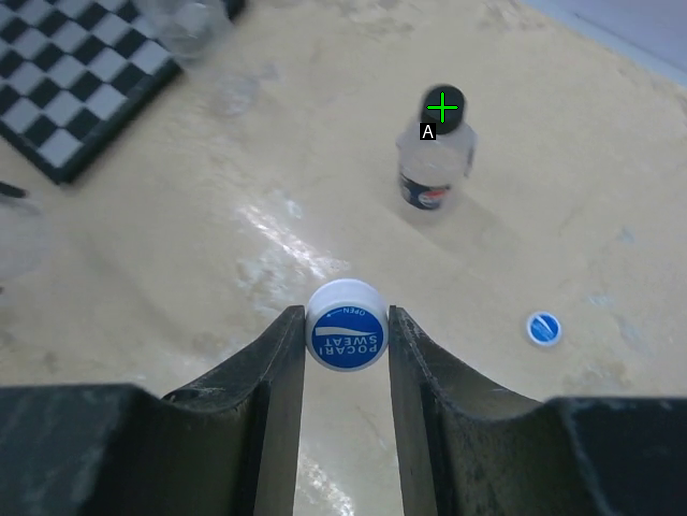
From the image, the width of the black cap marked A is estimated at 2.8 cm.
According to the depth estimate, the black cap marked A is 28.0 cm from the camera.
